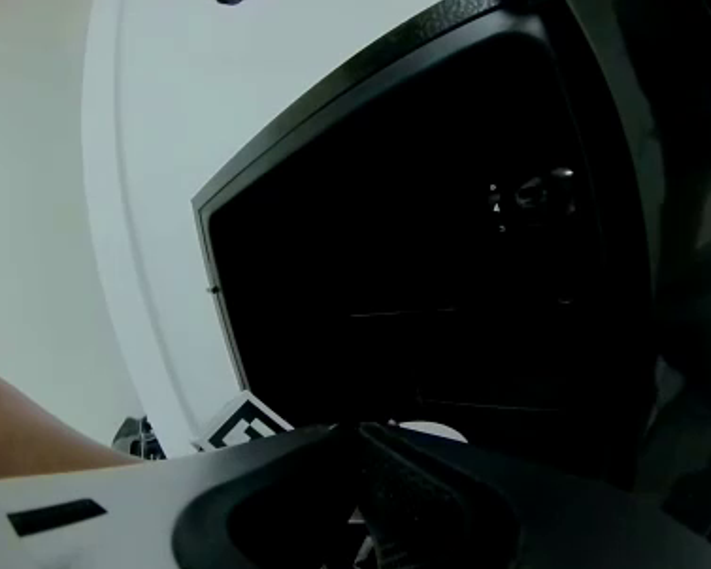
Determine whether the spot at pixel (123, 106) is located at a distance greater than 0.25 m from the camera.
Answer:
yes
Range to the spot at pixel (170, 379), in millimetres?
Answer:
Its depth is about 603 mm.
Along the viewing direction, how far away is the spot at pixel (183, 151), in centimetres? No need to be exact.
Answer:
It's roughly 64 cm from the lens.
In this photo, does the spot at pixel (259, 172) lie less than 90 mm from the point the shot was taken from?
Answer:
no
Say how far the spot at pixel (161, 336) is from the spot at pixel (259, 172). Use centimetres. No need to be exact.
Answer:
Roughly 60 cm.
